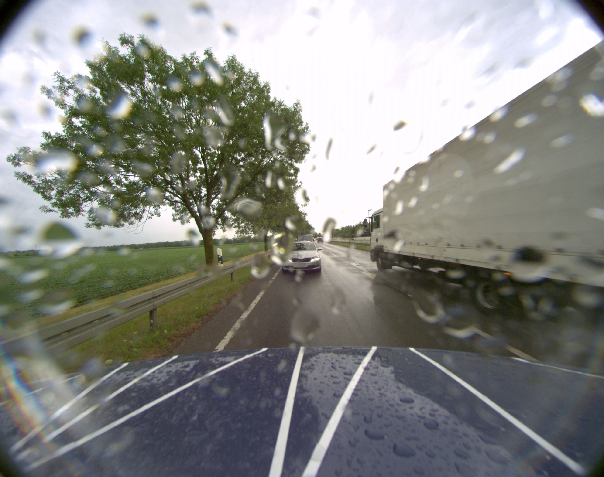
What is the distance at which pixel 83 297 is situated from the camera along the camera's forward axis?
11895 mm

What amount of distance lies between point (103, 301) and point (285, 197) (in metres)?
12.0

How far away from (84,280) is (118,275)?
8.63ft

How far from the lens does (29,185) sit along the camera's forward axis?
792 centimetres

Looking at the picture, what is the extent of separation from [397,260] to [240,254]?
34503 millimetres

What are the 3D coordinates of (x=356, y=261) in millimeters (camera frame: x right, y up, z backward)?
(3510, -1373, -14061)

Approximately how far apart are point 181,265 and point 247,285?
21.7 m

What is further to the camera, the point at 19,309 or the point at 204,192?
the point at 204,192

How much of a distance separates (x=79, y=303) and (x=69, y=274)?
59.6ft

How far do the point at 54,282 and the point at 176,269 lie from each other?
9.16 m

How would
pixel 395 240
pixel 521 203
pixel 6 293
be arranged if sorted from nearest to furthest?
pixel 521 203, pixel 395 240, pixel 6 293

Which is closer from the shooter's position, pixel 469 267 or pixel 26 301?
pixel 469 267

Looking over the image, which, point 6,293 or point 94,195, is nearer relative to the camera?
point 94,195

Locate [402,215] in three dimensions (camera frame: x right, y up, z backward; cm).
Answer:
(302, 77, -643)

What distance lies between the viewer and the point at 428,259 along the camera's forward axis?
5.21 meters

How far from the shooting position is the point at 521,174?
2939 millimetres

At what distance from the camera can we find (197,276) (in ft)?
55.2

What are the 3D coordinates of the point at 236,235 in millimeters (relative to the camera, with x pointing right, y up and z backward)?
(-9957, 768, -31583)

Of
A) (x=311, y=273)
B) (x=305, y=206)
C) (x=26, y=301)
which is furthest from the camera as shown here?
(x=305, y=206)

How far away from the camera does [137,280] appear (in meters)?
16.2

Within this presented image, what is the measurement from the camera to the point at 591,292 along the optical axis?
2274 millimetres

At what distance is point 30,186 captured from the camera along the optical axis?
26.0 ft

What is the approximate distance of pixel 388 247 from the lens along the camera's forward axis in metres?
7.99
